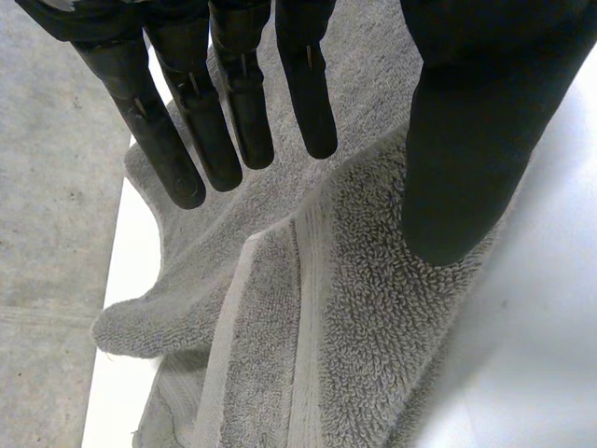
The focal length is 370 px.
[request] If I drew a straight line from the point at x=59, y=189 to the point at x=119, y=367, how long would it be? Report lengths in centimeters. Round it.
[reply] I'd say 35 centimeters.
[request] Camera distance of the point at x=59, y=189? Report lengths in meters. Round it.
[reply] Looks like 0.62 meters.
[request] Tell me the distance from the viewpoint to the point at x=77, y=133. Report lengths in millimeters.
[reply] Approximately 684 millimeters.
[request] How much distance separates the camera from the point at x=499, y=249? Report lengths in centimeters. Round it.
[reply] I'd say 15 centimeters.
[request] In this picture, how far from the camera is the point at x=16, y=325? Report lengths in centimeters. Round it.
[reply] Depth: 50 centimeters.
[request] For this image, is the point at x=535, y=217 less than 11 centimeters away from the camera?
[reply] no
